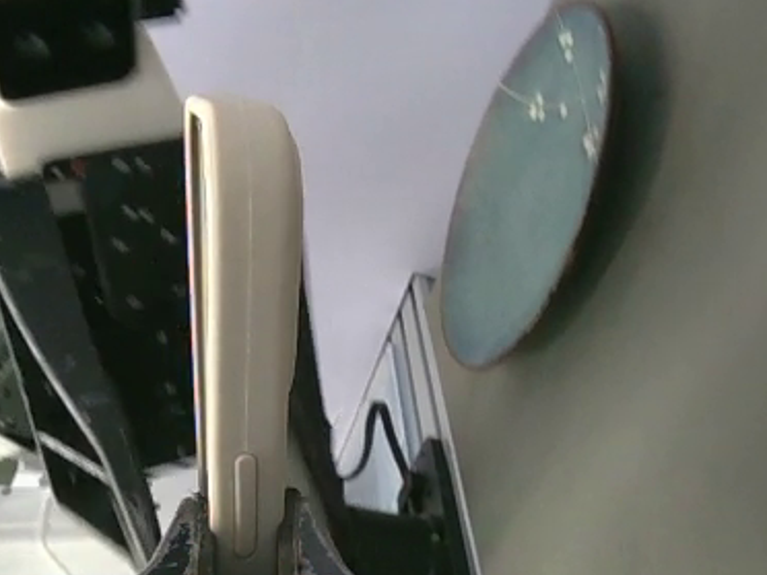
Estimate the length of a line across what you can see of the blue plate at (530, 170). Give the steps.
True size ≈ 20.5 cm
Edge pixels: (475, 366), (579, 4)
Size in pixels = √((579 − 475)² + (366 − 4)²) = 377 px
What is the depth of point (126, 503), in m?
0.198
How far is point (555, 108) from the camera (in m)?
0.472
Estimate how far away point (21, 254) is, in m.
0.214
